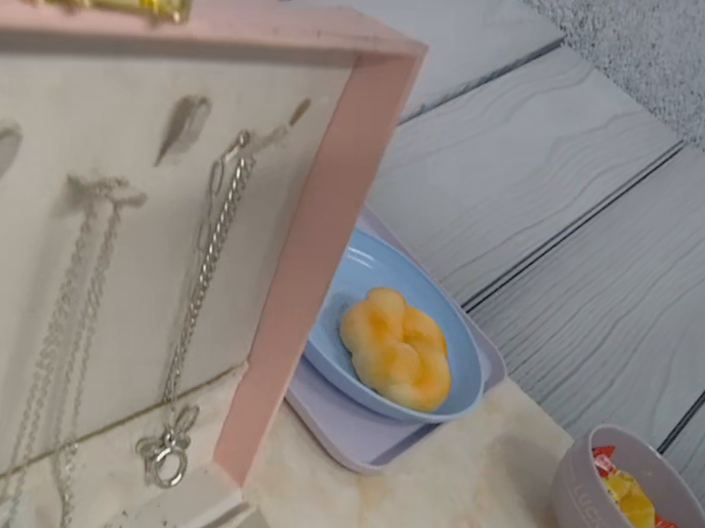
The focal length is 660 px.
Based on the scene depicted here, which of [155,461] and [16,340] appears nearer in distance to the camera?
[16,340]

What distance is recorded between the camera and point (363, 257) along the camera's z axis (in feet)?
1.966

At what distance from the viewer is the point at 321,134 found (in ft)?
0.676

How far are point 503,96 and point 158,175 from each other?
21.99 inches

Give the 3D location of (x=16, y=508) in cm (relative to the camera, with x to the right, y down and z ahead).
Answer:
(-9.6, 6.6, 16.8)

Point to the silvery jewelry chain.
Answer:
(197, 310)

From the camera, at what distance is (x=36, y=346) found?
0.148 metres

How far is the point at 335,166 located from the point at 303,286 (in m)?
0.038

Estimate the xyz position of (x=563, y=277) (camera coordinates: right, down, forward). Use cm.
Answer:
(18.5, 1.9, 68.9)

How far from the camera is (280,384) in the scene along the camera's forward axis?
9.40 inches

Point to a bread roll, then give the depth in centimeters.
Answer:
[394, 350], 48.4 centimeters

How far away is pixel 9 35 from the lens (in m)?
0.107

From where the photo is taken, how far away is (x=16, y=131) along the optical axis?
0.379ft

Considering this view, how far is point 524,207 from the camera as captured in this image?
2.255 feet

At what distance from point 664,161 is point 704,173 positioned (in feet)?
0.099

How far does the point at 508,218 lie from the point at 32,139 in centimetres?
60.4

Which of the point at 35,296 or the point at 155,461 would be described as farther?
the point at 155,461

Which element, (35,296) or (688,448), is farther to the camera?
(688,448)

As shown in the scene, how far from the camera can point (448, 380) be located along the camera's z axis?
0.509m
